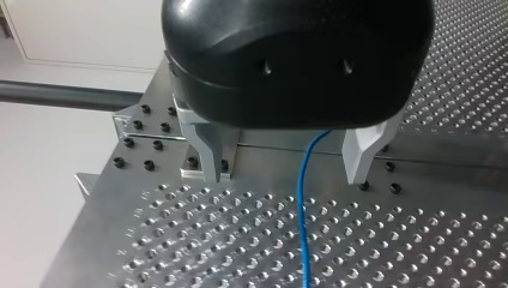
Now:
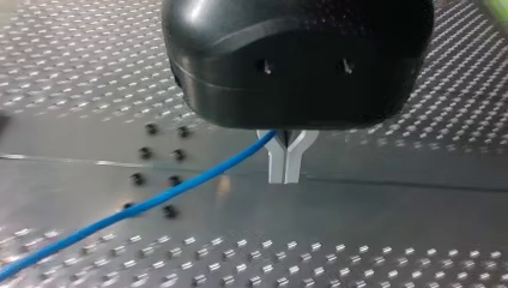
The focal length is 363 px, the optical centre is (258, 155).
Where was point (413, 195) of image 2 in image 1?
out of view
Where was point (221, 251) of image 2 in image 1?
[446, 221]
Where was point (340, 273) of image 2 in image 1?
out of view
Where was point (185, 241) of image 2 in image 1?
[415, 212]
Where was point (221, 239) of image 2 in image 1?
[443, 212]
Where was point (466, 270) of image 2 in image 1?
out of view
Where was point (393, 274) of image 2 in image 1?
out of view
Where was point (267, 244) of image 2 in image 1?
[483, 218]
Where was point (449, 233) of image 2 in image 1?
out of view
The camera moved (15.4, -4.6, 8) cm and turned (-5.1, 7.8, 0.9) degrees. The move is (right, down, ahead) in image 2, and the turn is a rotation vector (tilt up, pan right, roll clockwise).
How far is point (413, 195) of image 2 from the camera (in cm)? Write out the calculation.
Match in image 1: out of view, so can't triangulate
Depth ≈ 34.4 cm
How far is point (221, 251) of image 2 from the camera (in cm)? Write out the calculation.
Match in image 1: (446, 221)
Lens distortion: small
Without the rotation = (446, 221) rotated by (5.1, -7.8, -0.9) degrees = (386, 183)
Parallax in x = 386 - 221 = 165 px
Pixels from centre = 386 - 258 = 128 px
Depth = (focal length · move right - pixels from centre · move ahead) / parallax = (363 · 15.4 - 128 · 8) / 165 = (5590.2 - 1024) / 165 = 4566.2 / 165 = 27.7 cm
